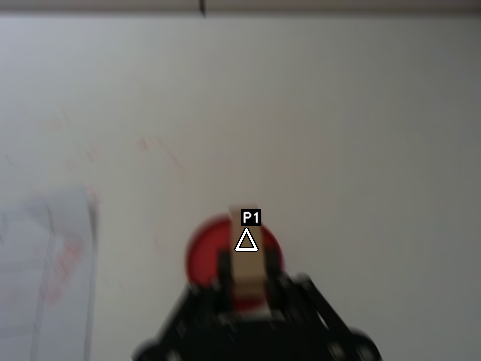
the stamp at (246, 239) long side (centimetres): 5
